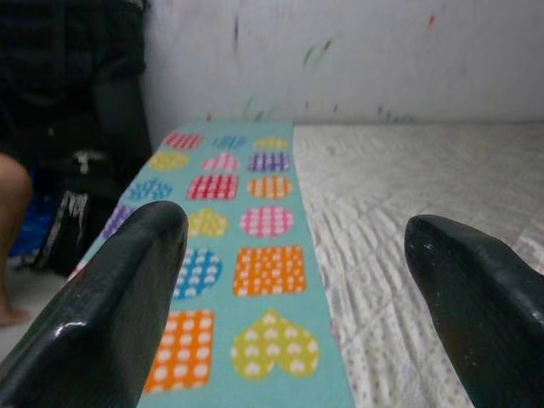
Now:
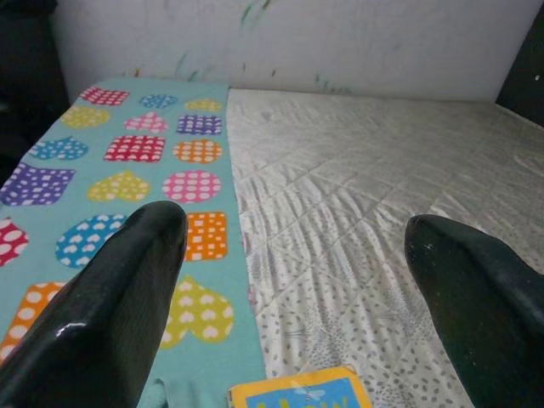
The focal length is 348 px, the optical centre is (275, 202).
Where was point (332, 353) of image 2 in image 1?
[425, 394]
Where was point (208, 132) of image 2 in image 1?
[278, 168]
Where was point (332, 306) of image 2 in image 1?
[420, 343]
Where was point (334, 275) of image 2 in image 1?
[418, 311]
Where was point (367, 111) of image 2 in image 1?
[435, 139]
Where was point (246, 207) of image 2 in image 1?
[320, 241]
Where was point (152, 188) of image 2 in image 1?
[230, 224]
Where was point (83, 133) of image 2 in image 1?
[167, 175]
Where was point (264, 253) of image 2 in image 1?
[343, 287]
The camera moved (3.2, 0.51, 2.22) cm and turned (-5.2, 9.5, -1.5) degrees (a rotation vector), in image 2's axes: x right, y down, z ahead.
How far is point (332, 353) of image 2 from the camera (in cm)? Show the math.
In image 1: (425, 394)
Lens distortion: small
Corrected for the turn = (425, 394) rotated by (5.2, -9.5, 1.5) degrees = (352, 349)
Disparity in x = 352 - 332 = 20 px
Pixels from centre = 352 - 275 = 77 px
Depth = (focal length * move right - pixels from centre * move ahead) / disparity = (348 * 3.2 - 77 * 2.22) / 20 = (1113.6 - 170.94) / 20 = 942.66 / 20 = 47.1 cm
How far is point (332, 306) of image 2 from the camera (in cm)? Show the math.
In image 1: (420, 343)
Lens distortion: small
Corrected for the turn = (420, 343) rotated by (5.2, -9.5, 1.5) degrees = (350, 304)
Disparity in x = 350 - 332 = 18 px
Pixels from centre = 350 - 275 = 75 px
Depth = (focal length * move right - pixels from centre * move ahead) / disparity = (348 * 3.2 - 75 * 2.22) / 18 = (1113.6 - 166.5) / 18 = 947.1 / 18 = 52.6 cm
